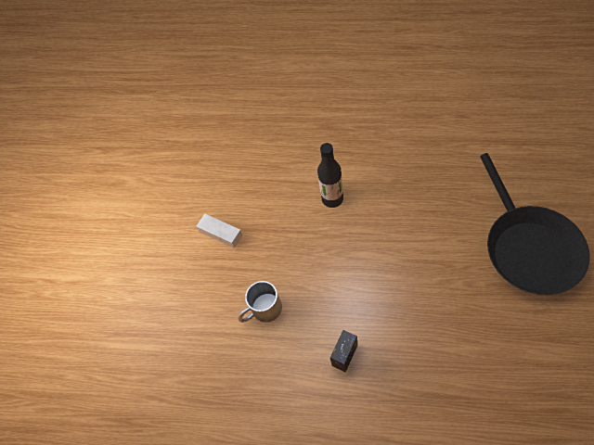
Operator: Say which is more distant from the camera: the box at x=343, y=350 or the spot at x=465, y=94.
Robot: I'd go with the spot at x=465, y=94.
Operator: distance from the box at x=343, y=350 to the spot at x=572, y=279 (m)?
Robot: That's roughly 0.58 meters.
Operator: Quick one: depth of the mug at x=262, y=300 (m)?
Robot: It's roughly 1.33 meters from the lens.
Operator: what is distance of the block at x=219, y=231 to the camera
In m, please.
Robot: That's 1.40 meters.
